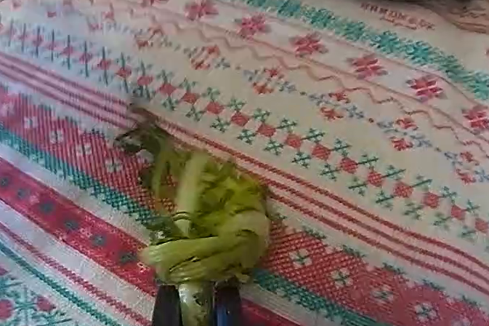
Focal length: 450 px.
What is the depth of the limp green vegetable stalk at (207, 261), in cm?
13.0
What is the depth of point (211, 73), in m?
0.179
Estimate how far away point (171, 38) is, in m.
0.194
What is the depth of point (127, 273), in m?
0.134
